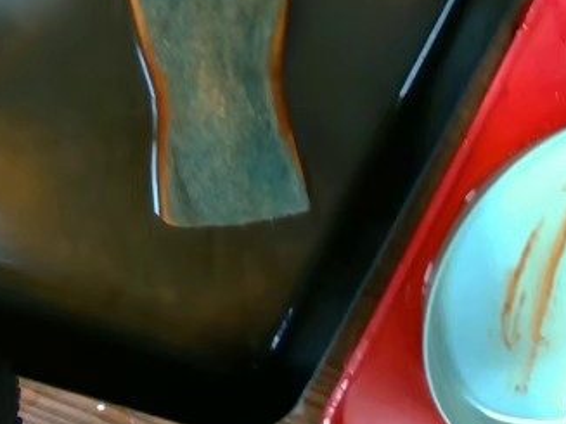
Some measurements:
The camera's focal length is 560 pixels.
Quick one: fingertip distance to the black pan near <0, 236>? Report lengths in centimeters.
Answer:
about 16.8 cm
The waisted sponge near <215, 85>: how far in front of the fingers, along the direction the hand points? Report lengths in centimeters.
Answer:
about 11.2 cm
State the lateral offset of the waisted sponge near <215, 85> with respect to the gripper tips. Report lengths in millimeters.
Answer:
left: 26 mm
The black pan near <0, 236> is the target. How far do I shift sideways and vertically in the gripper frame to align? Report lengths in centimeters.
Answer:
left: 11.4 cm, down: 4.3 cm
